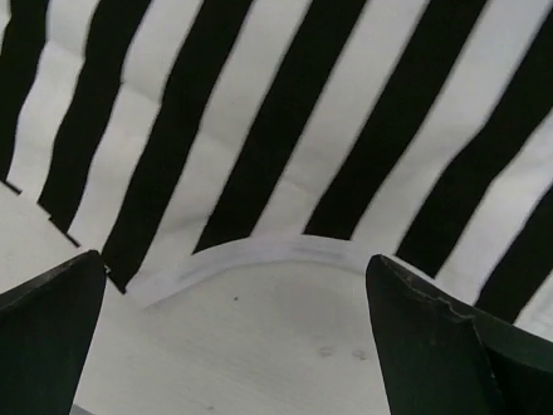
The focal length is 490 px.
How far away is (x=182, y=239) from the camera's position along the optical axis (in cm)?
22.5

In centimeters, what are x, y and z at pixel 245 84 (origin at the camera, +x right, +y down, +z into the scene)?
(-1.3, -5.1, 20.4)

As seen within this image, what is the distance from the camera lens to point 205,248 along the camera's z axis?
0.736 ft

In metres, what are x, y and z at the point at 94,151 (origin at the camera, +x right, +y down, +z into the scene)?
(-0.083, -0.025, 0.220)

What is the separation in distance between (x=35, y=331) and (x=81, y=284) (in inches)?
1.09

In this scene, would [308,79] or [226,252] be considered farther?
[226,252]

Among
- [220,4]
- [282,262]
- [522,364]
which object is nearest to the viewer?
[522,364]

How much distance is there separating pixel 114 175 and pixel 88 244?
0.125ft

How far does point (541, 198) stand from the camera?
19.9 centimetres

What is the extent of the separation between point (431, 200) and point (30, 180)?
0.598 feet

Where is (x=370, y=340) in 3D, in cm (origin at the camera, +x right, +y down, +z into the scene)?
(4.2, 6.0, 22.4)

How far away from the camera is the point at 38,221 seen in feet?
0.765

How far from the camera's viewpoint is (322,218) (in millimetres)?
213

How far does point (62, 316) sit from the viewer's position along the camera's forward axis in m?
0.116

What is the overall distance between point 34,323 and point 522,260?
185mm

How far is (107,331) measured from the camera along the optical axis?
0.243 m

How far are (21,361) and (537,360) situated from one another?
0.093m

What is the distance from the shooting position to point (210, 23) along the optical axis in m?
0.199

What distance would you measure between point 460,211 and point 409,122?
4.3 cm

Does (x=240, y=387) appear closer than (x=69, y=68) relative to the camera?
No

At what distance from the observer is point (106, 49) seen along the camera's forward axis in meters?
0.208

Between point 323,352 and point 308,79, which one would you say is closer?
point 308,79

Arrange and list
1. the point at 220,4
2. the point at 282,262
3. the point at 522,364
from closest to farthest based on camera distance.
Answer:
1. the point at 522,364
2. the point at 220,4
3. the point at 282,262
